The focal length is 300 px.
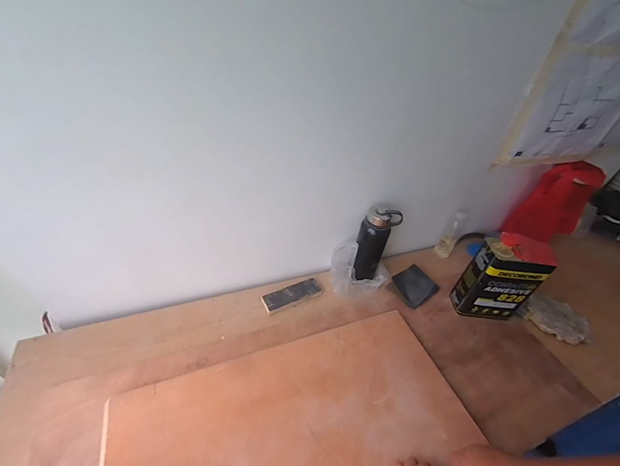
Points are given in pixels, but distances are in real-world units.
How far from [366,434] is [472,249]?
2.676ft

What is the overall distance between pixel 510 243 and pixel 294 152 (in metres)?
0.668

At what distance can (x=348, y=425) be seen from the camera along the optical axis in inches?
24.98

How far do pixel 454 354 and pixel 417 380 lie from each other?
0.537 ft

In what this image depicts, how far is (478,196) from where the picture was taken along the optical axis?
106.2cm

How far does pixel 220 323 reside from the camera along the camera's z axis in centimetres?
80.3

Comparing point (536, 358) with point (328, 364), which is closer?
point (328, 364)

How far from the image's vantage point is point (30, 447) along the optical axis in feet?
1.853

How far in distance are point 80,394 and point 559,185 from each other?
1.441 metres

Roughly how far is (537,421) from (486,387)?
4.50 inches

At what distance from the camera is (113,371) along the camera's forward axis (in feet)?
2.245

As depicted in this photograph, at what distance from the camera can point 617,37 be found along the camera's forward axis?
0.749m

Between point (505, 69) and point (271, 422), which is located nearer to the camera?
point (271, 422)

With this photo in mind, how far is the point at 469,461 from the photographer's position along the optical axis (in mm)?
487

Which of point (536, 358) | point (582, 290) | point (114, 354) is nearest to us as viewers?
point (114, 354)

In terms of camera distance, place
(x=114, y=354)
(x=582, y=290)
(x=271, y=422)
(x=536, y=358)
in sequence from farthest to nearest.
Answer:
(x=582, y=290), (x=536, y=358), (x=114, y=354), (x=271, y=422)

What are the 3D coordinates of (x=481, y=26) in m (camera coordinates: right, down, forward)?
(0.389, -0.466, 0.677)

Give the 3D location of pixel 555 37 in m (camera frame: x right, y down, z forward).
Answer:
(0.560, -0.447, 0.683)

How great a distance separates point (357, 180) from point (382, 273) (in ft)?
1.143

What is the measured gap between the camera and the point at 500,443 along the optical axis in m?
0.652

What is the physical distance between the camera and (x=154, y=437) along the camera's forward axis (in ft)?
1.913

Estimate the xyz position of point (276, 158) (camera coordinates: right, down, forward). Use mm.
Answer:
(-110, -244, 979)

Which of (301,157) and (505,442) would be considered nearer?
(505,442)
